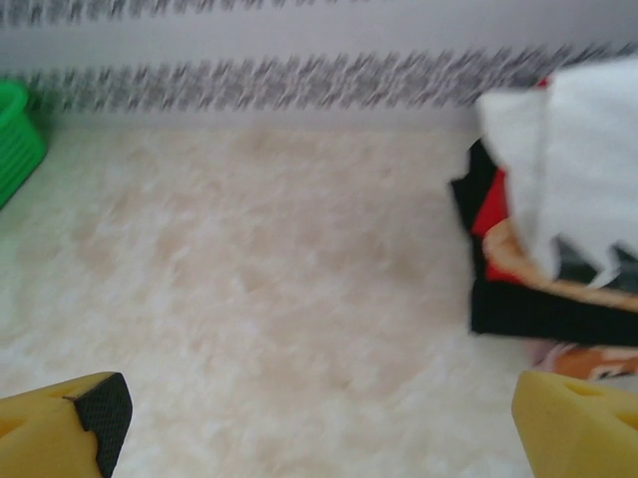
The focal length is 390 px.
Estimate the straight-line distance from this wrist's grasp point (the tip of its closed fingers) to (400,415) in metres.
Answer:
0.268

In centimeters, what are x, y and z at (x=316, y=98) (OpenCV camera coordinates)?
(-0.4, -19.1, 51.4)

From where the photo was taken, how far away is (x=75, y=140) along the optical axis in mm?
631

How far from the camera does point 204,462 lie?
331 millimetres

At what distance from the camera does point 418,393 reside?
0.336 metres

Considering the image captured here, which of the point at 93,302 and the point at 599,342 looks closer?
the point at 599,342

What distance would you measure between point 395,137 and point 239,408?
1.228 ft

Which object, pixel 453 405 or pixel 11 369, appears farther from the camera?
pixel 11 369

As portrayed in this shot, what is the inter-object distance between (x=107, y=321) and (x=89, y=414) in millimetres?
397

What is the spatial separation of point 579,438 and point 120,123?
0.695m

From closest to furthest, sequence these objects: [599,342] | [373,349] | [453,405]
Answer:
1. [599,342]
2. [453,405]
3. [373,349]

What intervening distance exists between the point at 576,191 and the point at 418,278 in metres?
0.164

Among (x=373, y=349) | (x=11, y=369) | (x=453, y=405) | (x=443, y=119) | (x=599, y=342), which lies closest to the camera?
(x=599, y=342)

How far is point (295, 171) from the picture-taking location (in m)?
0.512

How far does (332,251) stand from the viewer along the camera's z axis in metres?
0.432

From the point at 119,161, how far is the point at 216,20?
26.2 centimetres

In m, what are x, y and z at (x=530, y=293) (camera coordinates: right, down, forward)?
(0.174, 0.041, 0.321)

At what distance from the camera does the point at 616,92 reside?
0.977ft

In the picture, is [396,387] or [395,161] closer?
[396,387]

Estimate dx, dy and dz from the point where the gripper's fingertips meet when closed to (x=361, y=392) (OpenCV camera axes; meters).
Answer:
(0.036, 0.096, 0.250)

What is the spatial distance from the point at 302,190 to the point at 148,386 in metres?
0.275

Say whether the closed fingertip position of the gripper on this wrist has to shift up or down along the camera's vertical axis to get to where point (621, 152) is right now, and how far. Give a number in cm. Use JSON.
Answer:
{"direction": "up", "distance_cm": 10.0}

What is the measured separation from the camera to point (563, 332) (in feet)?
0.999

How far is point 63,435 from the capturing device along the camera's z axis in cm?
7.2

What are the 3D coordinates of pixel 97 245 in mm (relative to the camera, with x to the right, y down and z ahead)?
(-282, 3, 494)

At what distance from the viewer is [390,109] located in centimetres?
50.6

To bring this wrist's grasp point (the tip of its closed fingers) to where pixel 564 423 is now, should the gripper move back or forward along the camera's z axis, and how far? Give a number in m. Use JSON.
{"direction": "back", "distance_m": 0.017}
